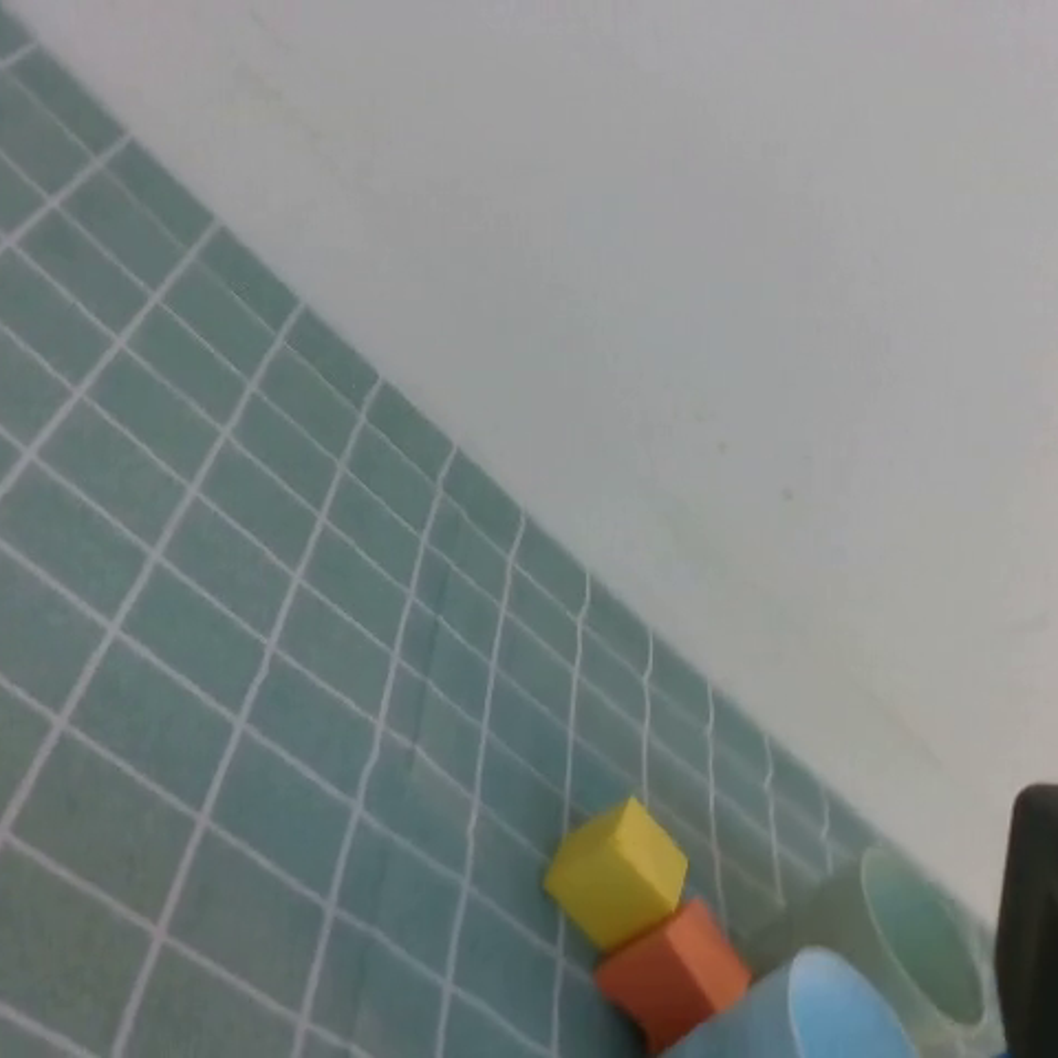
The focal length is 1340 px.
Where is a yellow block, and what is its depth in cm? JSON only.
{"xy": [618, 869], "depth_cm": 47.4}
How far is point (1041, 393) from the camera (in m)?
0.64
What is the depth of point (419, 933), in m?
0.42
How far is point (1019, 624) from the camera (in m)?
0.71
